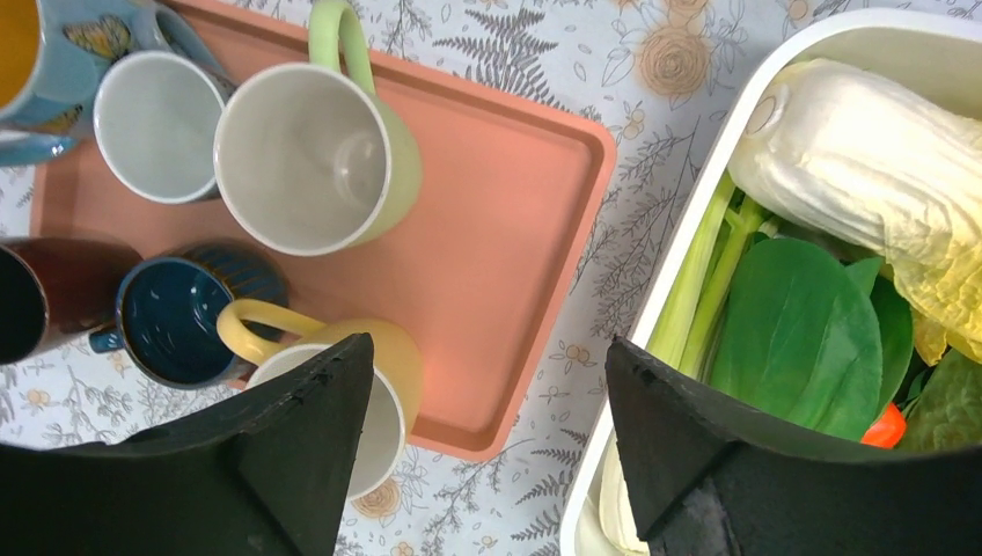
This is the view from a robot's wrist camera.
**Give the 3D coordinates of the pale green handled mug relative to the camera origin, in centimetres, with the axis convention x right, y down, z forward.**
(-10.5, -7.2, 29.8)

